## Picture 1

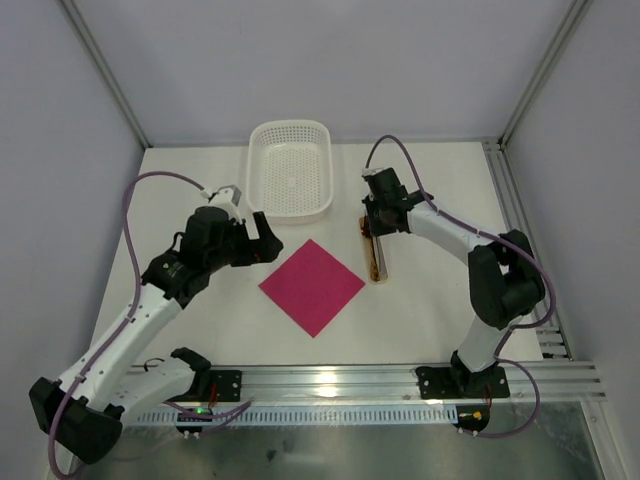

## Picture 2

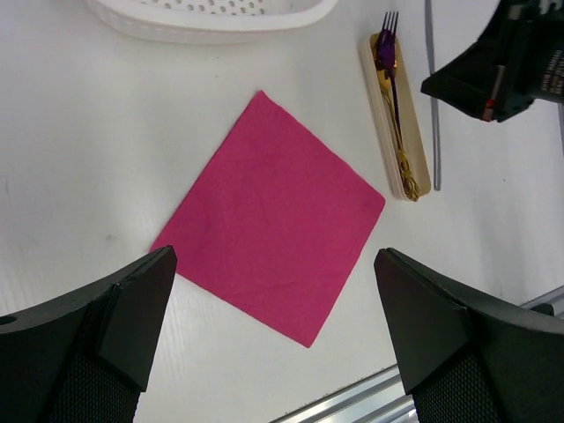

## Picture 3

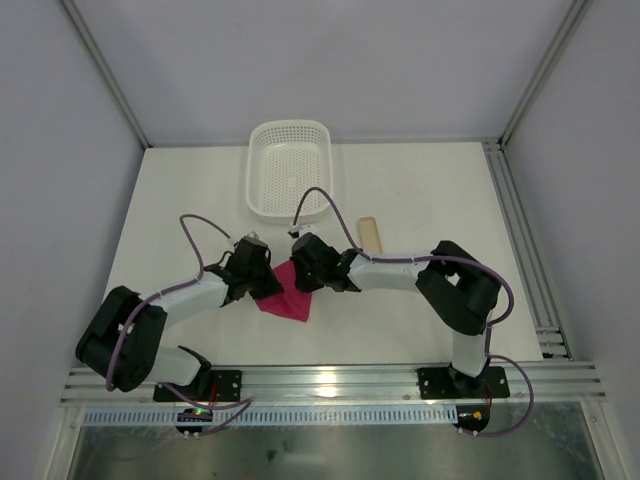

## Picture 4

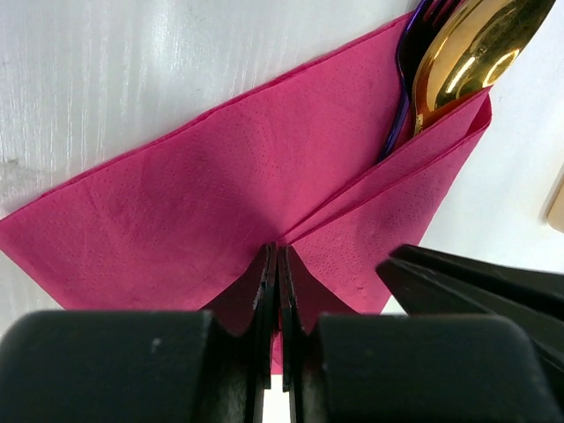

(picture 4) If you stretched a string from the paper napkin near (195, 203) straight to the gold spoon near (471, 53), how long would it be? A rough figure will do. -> 5 in
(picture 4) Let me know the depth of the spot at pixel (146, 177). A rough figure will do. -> 4 in
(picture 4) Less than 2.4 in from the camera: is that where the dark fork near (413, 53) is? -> No
